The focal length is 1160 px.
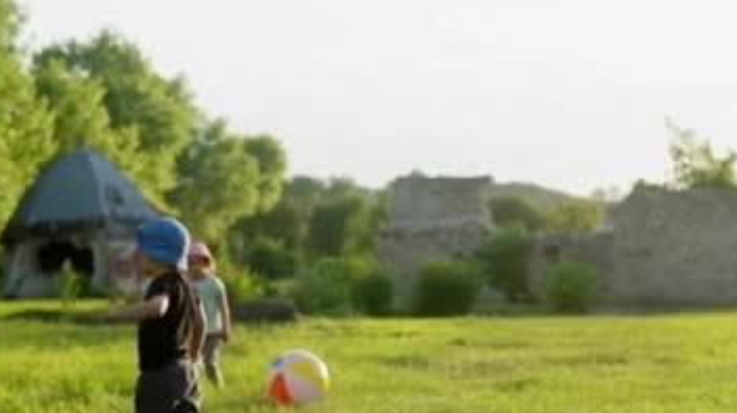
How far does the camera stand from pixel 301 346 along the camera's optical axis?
1837 centimetres

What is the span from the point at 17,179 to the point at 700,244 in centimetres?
2653

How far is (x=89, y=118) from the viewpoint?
58.0 meters

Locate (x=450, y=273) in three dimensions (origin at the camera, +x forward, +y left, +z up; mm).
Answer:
(35209, -2490, -2045)

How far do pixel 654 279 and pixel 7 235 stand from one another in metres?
25.7

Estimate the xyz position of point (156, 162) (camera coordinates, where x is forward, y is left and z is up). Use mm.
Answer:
(68193, 12414, 2569)

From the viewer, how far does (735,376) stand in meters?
13.6

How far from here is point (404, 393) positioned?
12133 mm

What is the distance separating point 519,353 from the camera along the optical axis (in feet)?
57.5

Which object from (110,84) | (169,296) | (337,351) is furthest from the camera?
(110,84)

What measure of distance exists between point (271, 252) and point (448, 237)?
2447cm

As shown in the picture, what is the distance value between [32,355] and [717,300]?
111ft

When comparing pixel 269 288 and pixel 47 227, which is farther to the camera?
pixel 47 227

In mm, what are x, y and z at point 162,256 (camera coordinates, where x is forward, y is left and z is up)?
(7410, 1313, -323)

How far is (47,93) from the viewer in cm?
5846

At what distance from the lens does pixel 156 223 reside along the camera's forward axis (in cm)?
742

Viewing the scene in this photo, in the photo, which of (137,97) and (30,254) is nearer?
(30,254)

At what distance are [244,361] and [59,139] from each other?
146 feet

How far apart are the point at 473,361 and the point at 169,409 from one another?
368 inches

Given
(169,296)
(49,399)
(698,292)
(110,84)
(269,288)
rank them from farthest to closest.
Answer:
(110,84) > (698,292) > (269,288) > (49,399) > (169,296)

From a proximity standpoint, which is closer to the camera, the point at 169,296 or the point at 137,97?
the point at 169,296

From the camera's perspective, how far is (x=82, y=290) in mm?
42593

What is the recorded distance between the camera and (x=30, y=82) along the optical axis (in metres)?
47.1
